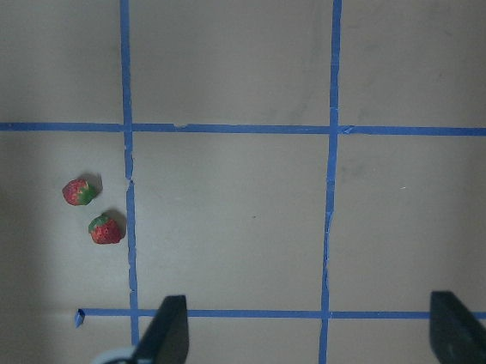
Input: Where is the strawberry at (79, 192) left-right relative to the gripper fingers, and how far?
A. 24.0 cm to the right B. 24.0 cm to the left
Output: B
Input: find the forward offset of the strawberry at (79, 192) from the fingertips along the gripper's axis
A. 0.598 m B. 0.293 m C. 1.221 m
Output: B
